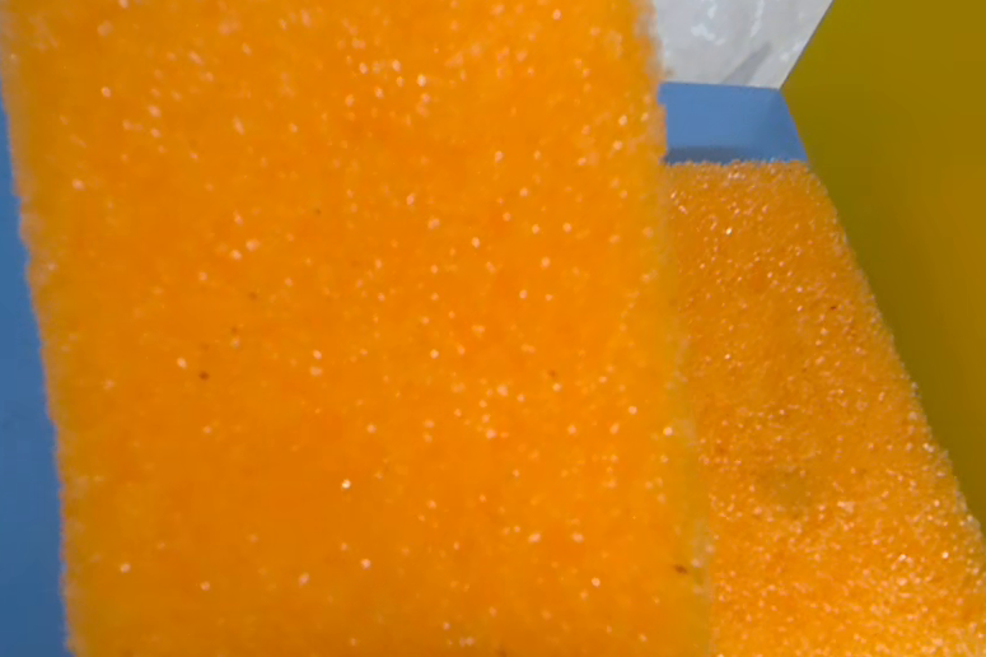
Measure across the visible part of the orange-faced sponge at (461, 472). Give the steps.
Real size ≈ 6.3 cm
Opposite edges: (63, 521), (691, 445)
Size in pixels = sqrt((691 - 63)^2 + (521 - 445)^2) = 633 px
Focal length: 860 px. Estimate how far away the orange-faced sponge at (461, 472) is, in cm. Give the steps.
Distance from the camera = focal length * real size / size in pixels = 860 * 6.3 / 633 = 8.6 cm
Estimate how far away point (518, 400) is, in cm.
8.6
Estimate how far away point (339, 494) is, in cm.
8.4
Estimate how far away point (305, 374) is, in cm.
8.4
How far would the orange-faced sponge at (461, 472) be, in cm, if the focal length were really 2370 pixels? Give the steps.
Distance from the camera = focal length * real size / size in pixels = 2370 * 6.3 / 633 = 23.6 cm
